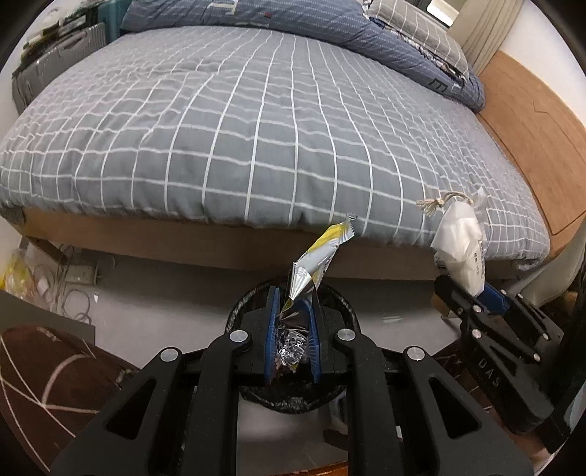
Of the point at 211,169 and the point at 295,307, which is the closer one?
the point at 295,307

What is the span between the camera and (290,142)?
0.249 m

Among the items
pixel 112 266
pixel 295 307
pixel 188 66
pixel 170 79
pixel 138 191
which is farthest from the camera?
pixel 112 266

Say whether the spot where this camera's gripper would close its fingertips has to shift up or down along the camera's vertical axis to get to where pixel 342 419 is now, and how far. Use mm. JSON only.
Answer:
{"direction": "down", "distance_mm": 430}

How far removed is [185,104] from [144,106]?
0.075 metres

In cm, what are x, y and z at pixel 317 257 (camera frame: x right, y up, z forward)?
(1.4, -0.9, 11.7)

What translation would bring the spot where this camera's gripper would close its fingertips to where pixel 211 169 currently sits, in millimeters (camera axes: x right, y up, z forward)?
(-83, 110, 89)

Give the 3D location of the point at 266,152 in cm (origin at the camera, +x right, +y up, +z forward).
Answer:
(-2.7, 9.8, 23.7)

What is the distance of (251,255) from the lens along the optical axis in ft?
1.249

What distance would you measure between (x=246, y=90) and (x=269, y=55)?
10.54 inches

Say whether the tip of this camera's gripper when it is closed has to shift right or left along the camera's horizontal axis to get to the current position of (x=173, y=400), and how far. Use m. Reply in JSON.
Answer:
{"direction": "left", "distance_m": 0.034}

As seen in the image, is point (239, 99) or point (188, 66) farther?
point (188, 66)

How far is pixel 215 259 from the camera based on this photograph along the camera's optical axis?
0.400m

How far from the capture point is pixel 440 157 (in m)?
0.367

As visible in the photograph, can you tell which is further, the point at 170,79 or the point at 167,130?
the point at 170,79

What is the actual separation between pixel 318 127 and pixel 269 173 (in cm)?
11.3

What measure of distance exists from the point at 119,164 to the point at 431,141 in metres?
0.563

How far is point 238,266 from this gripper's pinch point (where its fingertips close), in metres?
0.317

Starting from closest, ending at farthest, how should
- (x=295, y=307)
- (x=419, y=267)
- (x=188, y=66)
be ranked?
(x=295, y=307) → (x=188, y=66) → (x=419, y=267)

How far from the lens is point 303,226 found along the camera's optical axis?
0.261 m

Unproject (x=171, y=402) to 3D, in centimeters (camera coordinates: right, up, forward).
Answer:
(-3.4, -4.6, 4.5)

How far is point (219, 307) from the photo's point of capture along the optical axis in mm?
625

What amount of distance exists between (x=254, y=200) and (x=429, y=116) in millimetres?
606

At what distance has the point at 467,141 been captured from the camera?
0.493 metres

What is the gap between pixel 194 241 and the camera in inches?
13.25

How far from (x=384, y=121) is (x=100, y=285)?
3.006 feet

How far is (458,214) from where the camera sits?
139 mm
